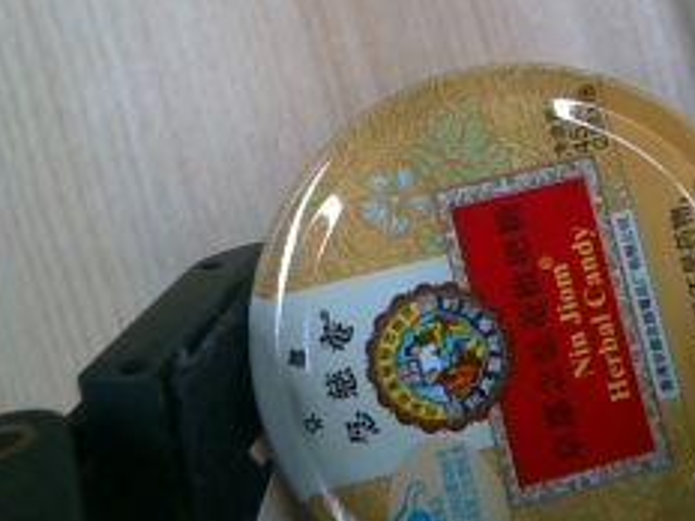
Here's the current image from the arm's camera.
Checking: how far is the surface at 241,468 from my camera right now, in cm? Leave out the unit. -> 8.1
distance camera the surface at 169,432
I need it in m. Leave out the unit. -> 0.067
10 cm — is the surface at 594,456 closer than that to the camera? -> Yes.
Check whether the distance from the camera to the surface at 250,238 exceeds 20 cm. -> No.
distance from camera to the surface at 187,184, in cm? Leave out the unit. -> 11.0
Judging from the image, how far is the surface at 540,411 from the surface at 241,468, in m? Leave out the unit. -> 0.036
